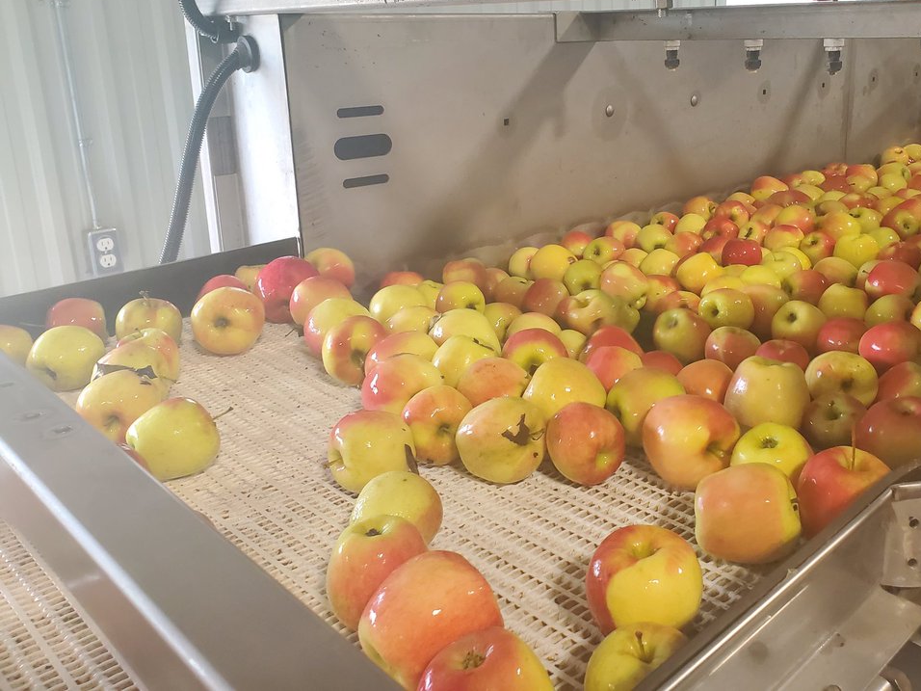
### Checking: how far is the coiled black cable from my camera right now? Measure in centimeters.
about 126.2 cm

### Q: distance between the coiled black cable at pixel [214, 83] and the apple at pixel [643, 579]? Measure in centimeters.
about 73.8 cm

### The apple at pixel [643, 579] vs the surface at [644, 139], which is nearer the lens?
the apple at pixel [643, 579]

